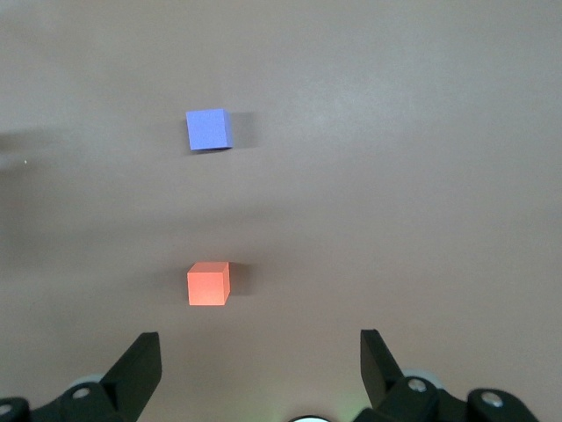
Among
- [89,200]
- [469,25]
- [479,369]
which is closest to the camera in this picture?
[469,25]

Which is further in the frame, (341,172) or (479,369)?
(479,369)

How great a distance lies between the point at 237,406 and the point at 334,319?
0.899 ft

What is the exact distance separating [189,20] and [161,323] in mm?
551

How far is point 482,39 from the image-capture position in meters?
0.554

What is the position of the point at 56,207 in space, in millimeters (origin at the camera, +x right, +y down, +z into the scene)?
(-420, -10, 625)

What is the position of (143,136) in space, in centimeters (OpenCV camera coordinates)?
(-24.7, -13.4, 59.8)

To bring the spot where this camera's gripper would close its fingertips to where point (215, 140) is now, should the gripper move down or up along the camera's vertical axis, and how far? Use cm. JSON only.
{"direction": "up", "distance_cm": 17.4}

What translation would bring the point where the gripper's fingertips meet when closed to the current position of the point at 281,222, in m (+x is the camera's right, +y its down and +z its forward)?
(0.008, -0.041, 0.457)

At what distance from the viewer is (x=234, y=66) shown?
1.876ft

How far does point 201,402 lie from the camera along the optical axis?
0.692 m

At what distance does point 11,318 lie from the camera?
2.187ft

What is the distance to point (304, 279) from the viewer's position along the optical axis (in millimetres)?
639

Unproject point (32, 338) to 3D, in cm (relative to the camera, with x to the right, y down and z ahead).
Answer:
(-50.3, 25.3, 67.4)

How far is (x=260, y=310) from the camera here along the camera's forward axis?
0.652 meters

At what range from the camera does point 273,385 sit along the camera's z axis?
26.79 inches

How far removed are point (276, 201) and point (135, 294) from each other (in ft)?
1.075

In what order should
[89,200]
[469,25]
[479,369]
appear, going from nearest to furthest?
[469,25] < [89,200] < [479,369]

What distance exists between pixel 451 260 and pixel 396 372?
0.580 meters

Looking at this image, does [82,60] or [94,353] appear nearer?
[82,60]

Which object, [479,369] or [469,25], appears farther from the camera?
[479,369]

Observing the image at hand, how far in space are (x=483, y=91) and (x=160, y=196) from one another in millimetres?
591

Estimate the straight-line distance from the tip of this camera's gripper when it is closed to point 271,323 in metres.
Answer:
0.517

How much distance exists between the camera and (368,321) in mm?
650

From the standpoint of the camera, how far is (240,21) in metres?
0.558

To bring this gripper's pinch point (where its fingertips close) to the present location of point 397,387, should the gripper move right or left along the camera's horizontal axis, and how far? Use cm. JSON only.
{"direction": "right", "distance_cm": 4.7}

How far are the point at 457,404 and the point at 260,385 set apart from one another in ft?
2.150
